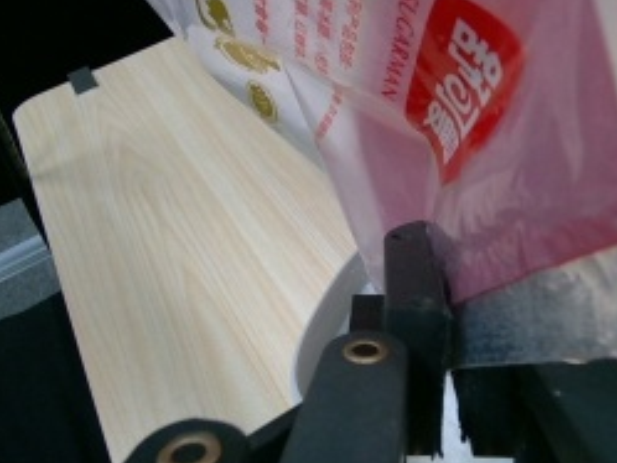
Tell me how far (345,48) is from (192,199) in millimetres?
290

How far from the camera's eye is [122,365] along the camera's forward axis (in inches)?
11.71

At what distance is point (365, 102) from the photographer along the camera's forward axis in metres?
0.11

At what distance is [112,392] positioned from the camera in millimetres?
288

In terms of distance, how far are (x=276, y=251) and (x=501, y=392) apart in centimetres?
25.4

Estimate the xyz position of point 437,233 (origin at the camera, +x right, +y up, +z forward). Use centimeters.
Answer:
(2.3, 0.0, 9.4)

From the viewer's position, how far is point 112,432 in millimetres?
272

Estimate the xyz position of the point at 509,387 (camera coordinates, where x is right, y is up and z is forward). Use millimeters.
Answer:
(29, -23, 74)

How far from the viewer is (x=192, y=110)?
1.493 ft

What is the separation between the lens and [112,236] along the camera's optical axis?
37.2 centimetres

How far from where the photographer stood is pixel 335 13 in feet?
0.32

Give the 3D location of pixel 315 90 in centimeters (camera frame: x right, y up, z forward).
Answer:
(0.2, 3.2, 12.5)

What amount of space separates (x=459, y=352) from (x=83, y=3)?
110.5cm

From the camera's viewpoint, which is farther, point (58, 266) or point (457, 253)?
point (58, 266)

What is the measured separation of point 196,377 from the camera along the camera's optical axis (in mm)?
280

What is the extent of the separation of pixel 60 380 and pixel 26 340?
52mm

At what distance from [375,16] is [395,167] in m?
0.03

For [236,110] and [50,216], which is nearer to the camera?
[50,216]

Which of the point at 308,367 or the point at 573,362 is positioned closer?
the point at 573,362

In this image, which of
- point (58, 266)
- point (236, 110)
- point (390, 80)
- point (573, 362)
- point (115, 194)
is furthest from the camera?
point (236, 110)

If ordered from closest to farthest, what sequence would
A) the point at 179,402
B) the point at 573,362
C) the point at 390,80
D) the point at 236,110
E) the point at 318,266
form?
the point at 573,362 < the point at 390,80 < the point at 179,402 < the point at 318,266 < the point at 236,110

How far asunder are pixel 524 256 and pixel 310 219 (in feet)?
0.88

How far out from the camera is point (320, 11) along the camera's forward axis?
0.10 meters
